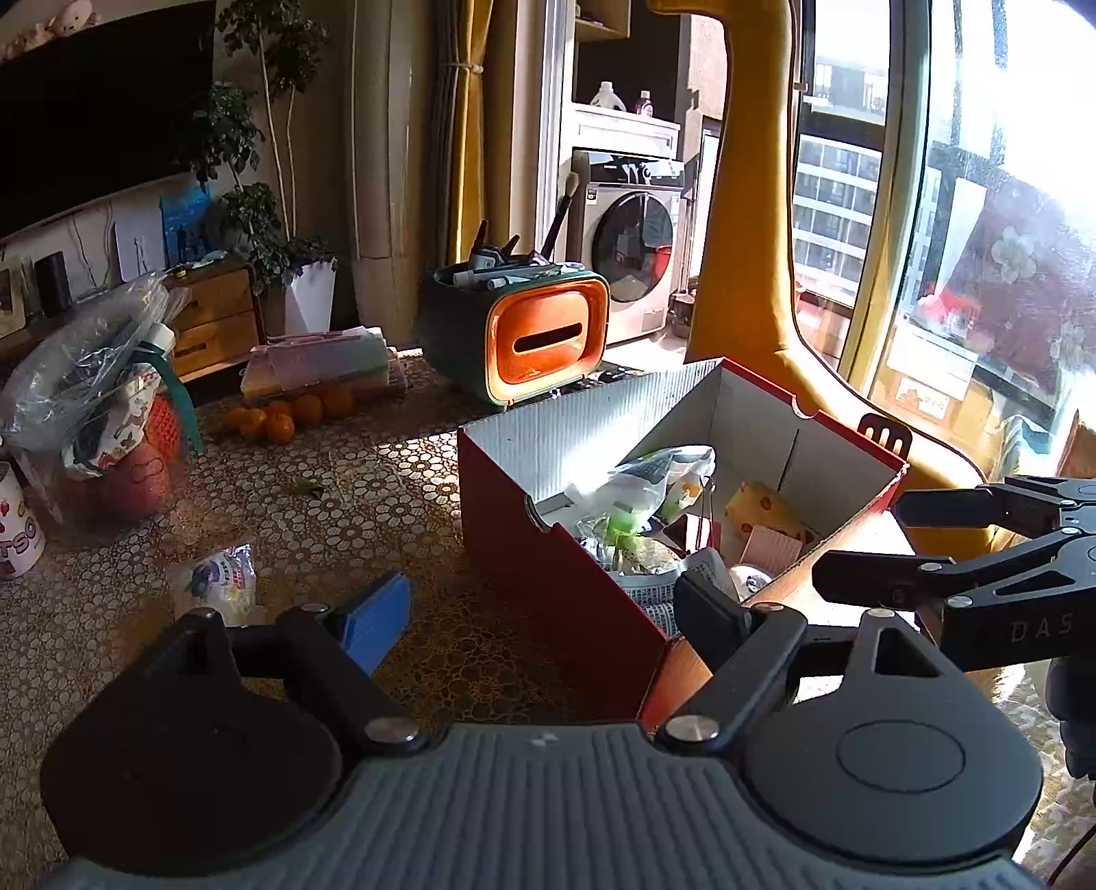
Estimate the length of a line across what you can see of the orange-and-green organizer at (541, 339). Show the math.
Real size ~ 23.1 cm
Opposite edges: (416, 332), (605, 340)
Apparent size = sqrt((605 - 416)**2 + (340 - 332)**2) = 189 px
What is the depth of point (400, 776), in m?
0.05
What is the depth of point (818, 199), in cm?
226.1
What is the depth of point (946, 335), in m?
1.64
